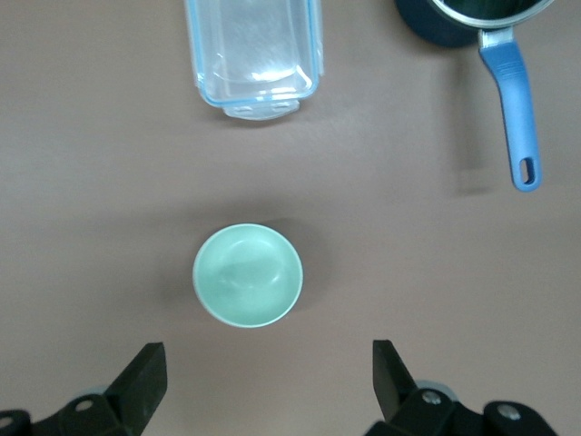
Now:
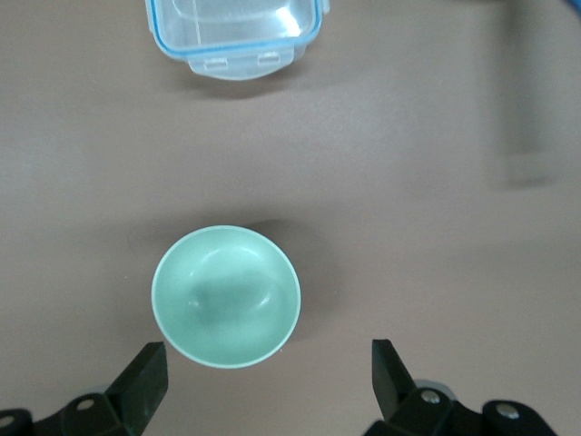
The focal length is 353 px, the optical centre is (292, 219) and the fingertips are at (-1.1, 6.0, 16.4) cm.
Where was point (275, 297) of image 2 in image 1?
[282, 276]
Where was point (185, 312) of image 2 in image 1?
[215, 287]
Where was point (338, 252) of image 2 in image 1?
[330, 243]
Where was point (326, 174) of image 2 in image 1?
[321, 184]
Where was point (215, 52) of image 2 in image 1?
[243, 102]
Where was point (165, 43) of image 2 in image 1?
[208, 97]
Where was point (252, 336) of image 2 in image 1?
[265, 304]
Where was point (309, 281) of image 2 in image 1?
[308, 264]
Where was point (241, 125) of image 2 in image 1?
[257, 147]
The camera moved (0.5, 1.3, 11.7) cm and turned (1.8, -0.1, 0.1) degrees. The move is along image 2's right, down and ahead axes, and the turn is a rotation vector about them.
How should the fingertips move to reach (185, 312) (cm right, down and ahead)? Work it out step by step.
Match in image 1: (215, 287)
Lens distortion: small
Corrected for the turn = (215, 287) rotated by (-1.8, 0.1, -0.1) degrees = (215, 299)
Disparity in x = 215 − 185 = 30 px
Pixels from centre = 215 − 292 = -77 px
Depth = (focal length × move right − pixels from centre × move ahead) / disparity = (353 × 0.5 − (-77) × 11.7) / 30 = (176.5 − (-900.9)) / 30 = 1077.4 / 30 = 35.9 cm
Right of the camera = (x − centre x) × depth / focal length = (185 − 292) × 35.9 / 353 = -10.9 cm
Down from the camera = (y − centre y) × depth / focal length = (312 − 219) × 35.9 / 353 = 9.5 cm
From the fingertips = (right, down, depth) − fingertips = (-10.9, 9.5, 35.9) − (-1.1, 6.0, 16.4) = (-9.8, 3.5, 19.5) cm
Is that point where the fingertips would close? no
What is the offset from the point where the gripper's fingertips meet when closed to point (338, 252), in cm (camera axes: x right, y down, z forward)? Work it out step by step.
Match in image 1: (330, 243)
Lens distortion: small
Corrected for the turn = (330, 243) rotated by (-1.8, 0.1, -0.1) degrees = (331, 254)
Disparity in x = 331 − 338 = -7 px, too small to triangulate
Depth ≈ 35.9 cm
Right of the camera = (x − centre x) × depth / focal length = (338 − 292) × 35.9 / 353 = 4.7 cm
Down from the camera = (y − centre y) × depth / focal length = (252 − 219) × 35.9 / 353 = 3.4 cm
From the fingertips = (right, down, depth) − fingertips = (4.7, 3.4, 35.9) − (-1.1, 6.0, 16.4) = (5.8, -2.6, 19.5) cm
Is that point where the fingertips would close? no
